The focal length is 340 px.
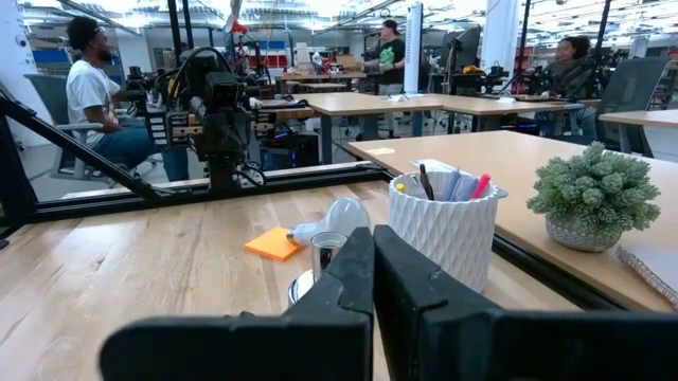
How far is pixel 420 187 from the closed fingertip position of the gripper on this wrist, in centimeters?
33.5

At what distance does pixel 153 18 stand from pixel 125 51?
22.01 inches

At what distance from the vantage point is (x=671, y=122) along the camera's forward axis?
178.7 cm

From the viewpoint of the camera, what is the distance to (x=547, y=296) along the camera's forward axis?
0.384m

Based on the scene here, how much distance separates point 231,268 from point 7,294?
0.265 meters

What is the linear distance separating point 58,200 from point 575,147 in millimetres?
1456

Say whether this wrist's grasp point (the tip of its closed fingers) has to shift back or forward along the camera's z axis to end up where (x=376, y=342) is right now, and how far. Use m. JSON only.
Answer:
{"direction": "forward", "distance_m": 0.216}

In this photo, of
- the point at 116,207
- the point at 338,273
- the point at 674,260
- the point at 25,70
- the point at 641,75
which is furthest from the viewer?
the point at 25,70

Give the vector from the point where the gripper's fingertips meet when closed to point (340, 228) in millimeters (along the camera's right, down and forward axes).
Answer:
(-8, 31, 316)

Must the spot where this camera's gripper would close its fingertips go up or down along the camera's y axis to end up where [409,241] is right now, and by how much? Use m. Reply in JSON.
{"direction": "down", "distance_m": 0.039}

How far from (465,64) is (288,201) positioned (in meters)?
4.338

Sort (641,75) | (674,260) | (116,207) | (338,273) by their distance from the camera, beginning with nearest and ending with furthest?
(338,273)
(674,260)
(116,207)
(641,75)

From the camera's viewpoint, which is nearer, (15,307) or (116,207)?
(15,307)

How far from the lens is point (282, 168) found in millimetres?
2767

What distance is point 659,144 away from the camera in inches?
119.19

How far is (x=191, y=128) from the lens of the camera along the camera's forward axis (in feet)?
1.818

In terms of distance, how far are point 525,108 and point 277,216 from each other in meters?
2.595

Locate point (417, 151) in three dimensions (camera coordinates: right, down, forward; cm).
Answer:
(26.4, -12.2, 113.4)

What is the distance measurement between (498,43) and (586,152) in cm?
453.5

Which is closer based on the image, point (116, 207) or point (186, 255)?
point (186, 255)

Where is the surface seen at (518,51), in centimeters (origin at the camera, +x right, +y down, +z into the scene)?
(231.4, -176.4, 434.1)

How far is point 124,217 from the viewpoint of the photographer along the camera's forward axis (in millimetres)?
645

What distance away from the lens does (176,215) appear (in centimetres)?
65.0

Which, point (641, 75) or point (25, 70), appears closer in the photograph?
point (641, 75)

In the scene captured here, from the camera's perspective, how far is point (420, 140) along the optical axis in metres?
1.321

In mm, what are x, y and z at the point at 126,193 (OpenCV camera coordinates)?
(-453, 10, 722)

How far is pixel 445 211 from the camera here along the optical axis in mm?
337
